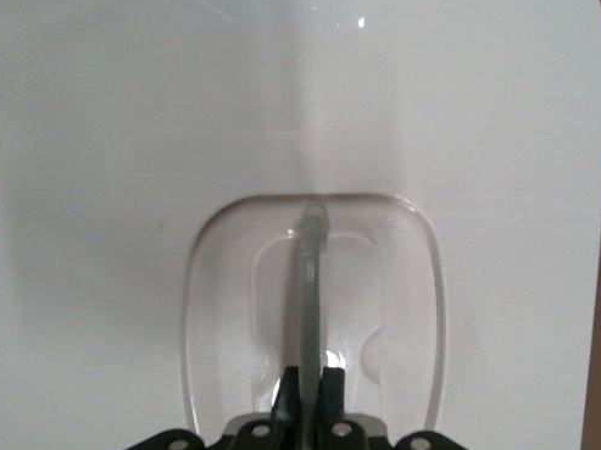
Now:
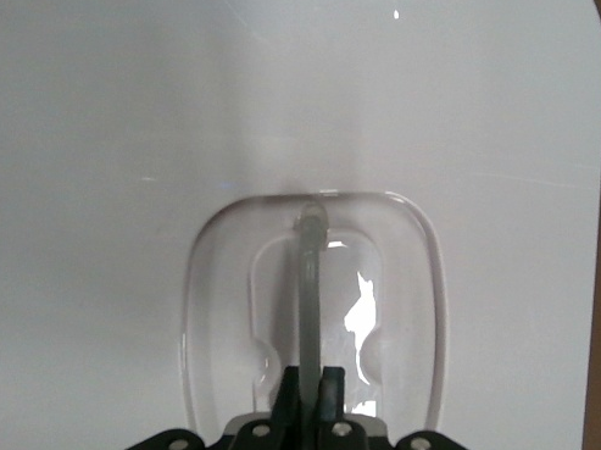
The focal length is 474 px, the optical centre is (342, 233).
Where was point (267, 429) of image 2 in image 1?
on the gripper
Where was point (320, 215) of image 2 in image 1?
moved
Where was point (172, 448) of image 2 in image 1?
on the gripper
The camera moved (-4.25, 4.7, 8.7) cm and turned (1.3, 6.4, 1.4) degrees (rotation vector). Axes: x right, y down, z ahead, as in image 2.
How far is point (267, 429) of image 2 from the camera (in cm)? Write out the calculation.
Match in image 1: it moves with the camera, so can't triangulate
Estimated depth ≈ 11.9 cm
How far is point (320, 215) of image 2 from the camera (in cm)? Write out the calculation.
Match in image 1: it moved, so can't triangulate
Estimated depth ≈ 17.3 cm
